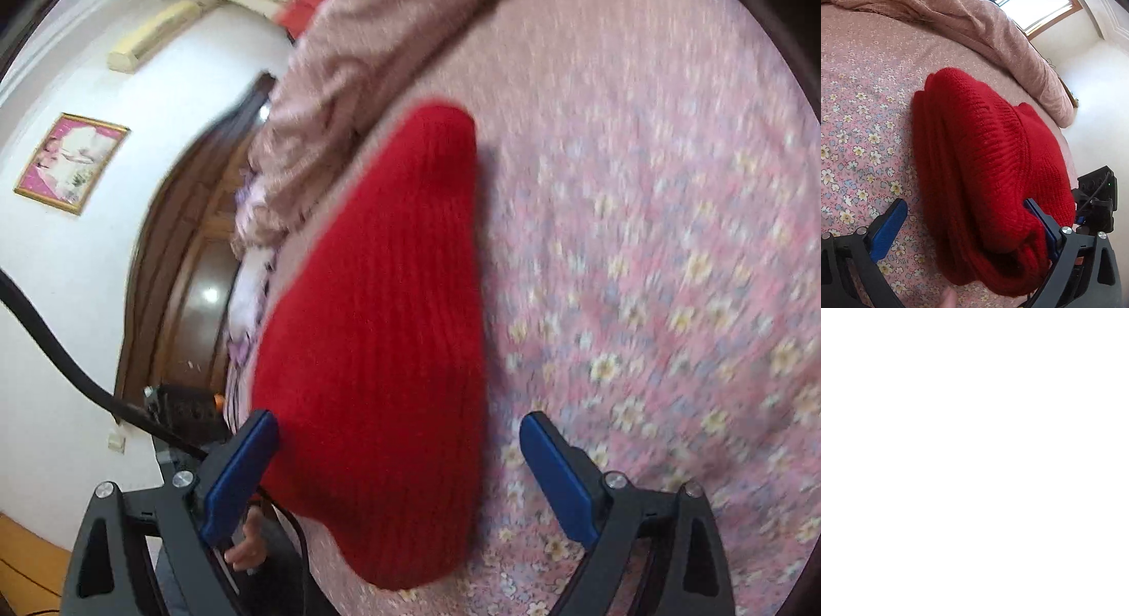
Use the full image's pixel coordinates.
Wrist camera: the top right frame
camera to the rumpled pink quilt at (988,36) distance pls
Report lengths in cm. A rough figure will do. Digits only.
33
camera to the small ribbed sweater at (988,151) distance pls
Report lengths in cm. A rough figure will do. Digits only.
9
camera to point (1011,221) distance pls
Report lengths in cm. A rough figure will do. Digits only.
8
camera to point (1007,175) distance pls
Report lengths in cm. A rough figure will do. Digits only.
9
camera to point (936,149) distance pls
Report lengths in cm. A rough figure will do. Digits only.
12
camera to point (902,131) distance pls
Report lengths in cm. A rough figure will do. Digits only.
13
